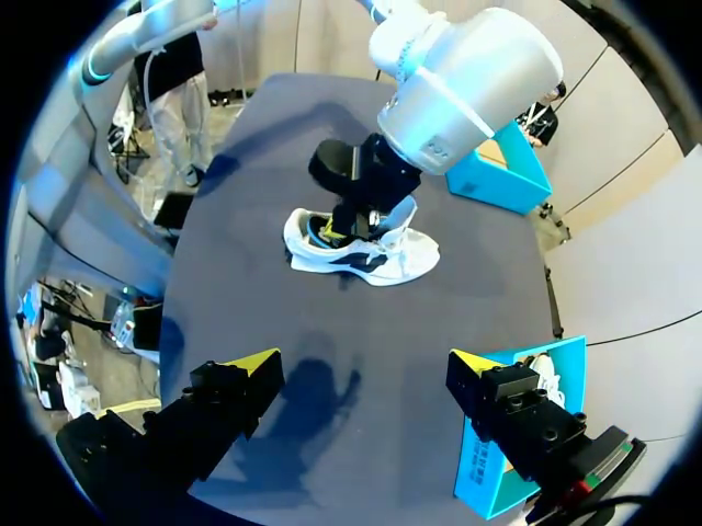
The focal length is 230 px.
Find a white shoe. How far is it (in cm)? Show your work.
Location: (396, 258)
Edge pixels: (289, 253), (430, 237)
Apparent size = sqrt((430 - 289)^2 + (253 - 237)^2) = 142 px
Real size ≈ 26.2 cm
Distance = focal length * real size / apparent size = 230 * 26.2 / 142 = 42.4 cm
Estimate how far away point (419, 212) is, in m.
0.519
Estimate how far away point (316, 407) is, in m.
0.350
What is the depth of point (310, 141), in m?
0.534
